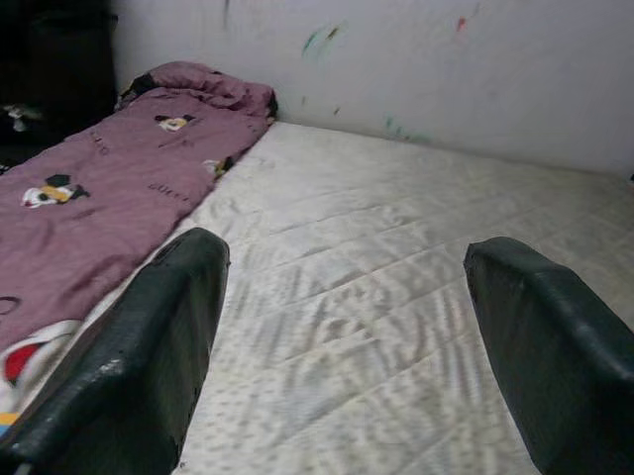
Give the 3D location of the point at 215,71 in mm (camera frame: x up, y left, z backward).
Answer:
(535, 337, -1332)

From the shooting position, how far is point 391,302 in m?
0.678

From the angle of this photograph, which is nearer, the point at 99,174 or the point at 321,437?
the point at 321,437

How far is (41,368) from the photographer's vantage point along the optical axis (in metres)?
0.481

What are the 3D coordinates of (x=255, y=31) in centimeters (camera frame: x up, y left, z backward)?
(64.4, 19.8, -128.0)

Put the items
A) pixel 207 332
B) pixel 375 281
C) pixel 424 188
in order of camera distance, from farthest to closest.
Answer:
pixel 424 188
pixel 375 281
pixel 207 332

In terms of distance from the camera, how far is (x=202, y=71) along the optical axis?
131.3cm

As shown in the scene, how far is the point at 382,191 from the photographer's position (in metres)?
1.034

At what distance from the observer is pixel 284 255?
0.748m

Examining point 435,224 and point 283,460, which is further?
point 435,224

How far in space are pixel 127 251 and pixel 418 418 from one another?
1.685 feet

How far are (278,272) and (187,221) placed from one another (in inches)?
9.21

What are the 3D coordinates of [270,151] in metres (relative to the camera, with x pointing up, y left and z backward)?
(0.233, 0.133, -1.157)

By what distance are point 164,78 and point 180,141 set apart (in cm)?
38.2

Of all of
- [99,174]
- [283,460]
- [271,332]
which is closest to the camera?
[283,460]

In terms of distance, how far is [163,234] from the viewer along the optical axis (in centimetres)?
74.1

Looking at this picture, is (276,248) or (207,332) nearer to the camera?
(207,332)

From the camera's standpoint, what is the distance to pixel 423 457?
45.7 cm

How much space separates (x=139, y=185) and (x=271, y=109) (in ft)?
2.012

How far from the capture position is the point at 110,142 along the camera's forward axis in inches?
39.69

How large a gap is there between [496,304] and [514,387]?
0.055 feet

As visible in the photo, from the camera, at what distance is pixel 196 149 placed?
1028 mm

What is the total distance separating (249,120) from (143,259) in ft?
2.302
